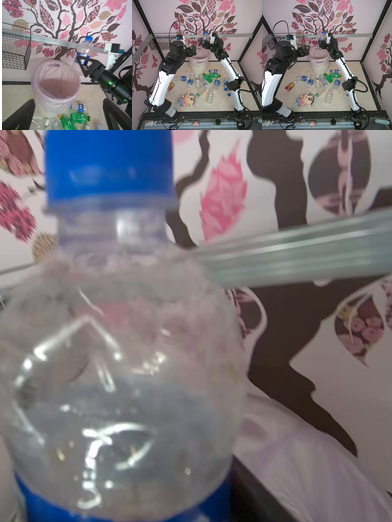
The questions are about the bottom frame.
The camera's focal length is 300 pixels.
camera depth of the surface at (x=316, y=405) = 0.41 m
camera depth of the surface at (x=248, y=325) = 0.36 m
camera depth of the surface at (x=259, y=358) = 0.39 m
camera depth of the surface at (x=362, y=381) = 0.36 m
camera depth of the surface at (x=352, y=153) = 0.23 m
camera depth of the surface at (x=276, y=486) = 0.36 m
